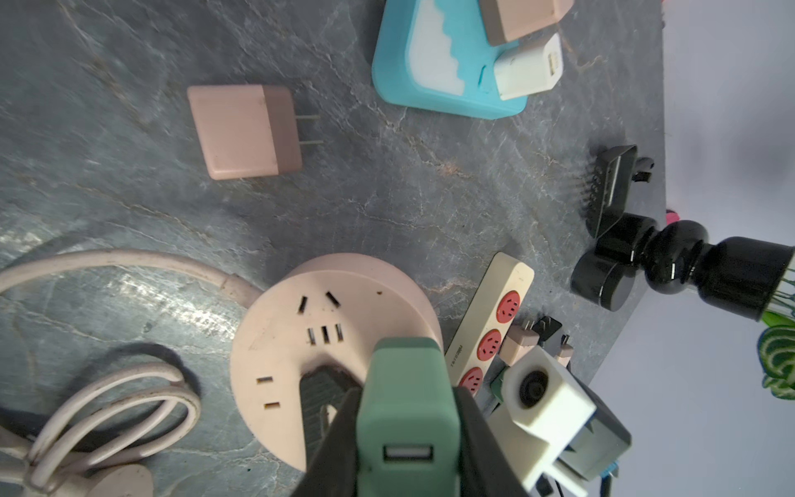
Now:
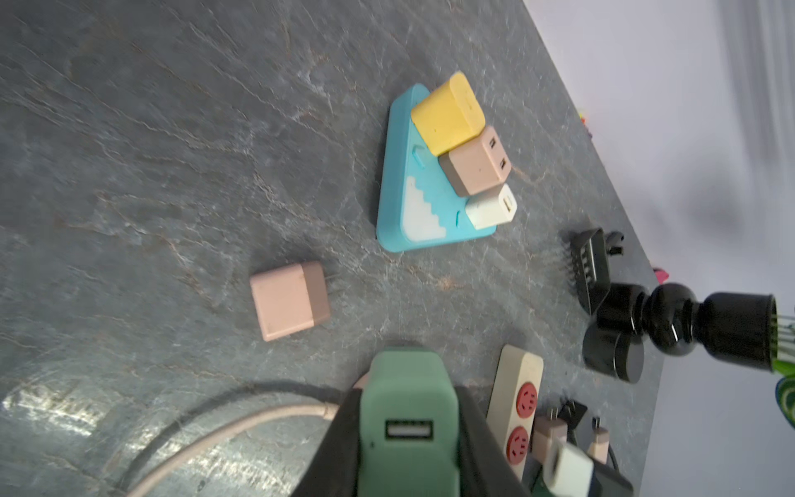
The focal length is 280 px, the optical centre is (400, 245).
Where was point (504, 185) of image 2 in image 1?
[557, 32]
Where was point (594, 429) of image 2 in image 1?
[562, 344]
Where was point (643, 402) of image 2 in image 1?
[609, 330]
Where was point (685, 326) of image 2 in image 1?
[687, 266]
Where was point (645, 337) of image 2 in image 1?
[639, 271]
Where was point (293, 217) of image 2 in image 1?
[256, 19]
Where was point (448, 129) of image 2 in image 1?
out of view
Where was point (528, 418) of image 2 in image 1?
[505, 324]
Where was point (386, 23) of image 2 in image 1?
out of view
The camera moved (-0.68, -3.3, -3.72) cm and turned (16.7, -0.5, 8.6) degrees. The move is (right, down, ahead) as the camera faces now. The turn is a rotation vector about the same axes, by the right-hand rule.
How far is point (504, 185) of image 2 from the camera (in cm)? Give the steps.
In image 1: (557, 32)
Lens distortion: small, but non-square pixels can throw off triangulation
Depth by eye ≈ 24.0 cm
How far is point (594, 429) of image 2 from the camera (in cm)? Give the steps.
In image 1: (562, 344)
Lens distortion: small, but non-square pixels can throw off triangulation
Depth by eye ≈ 42.0 cm
